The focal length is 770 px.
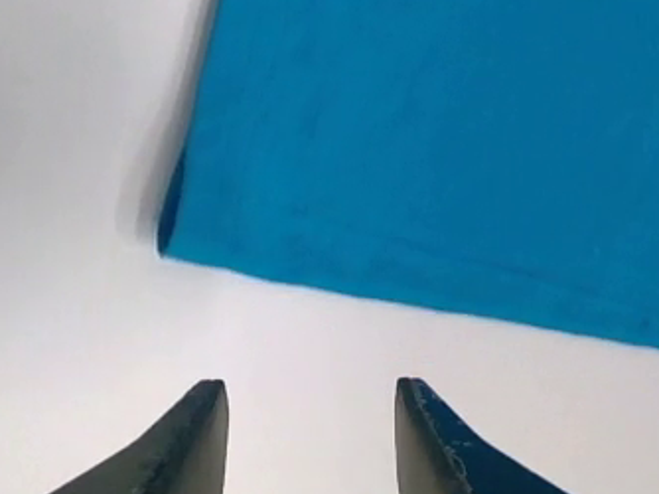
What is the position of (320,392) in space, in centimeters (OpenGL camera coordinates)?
(-0.3, -4.8, -25.5)

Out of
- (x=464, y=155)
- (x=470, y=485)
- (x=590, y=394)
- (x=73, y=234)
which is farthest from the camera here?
(x=590, y=394)

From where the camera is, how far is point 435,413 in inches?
4.78

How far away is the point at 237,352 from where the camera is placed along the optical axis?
237 millimetres

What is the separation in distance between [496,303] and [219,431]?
0.548 feet

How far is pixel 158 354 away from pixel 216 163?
5.9 cm

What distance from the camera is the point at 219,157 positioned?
0.21m

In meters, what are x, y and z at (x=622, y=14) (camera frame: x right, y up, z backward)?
(0.098, 0.077, -0.264)

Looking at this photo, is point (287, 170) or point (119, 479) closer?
point (119, 479)

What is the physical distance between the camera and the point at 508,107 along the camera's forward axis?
25.5 centimetres

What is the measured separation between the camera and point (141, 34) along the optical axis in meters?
0.20

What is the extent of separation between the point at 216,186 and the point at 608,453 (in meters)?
0.22

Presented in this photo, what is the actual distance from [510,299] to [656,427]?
122mm

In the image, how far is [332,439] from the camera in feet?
0.86

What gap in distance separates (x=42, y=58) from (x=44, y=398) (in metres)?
0.09

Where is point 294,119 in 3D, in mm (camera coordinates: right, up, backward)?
(-10, 36, -221)

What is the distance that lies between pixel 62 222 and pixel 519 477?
14.7cm

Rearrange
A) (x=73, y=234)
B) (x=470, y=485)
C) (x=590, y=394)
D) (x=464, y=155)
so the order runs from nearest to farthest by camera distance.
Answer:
(x=470, y=485) < (x=73, y=234) < (x=464, y=155) < (x=590, y=394)

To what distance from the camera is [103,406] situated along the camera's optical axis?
8.74 inches

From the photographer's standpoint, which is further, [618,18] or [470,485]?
[618,18]

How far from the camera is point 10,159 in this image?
0.631 ft

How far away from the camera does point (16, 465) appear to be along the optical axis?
214 mm

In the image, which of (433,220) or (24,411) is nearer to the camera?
(24,411)
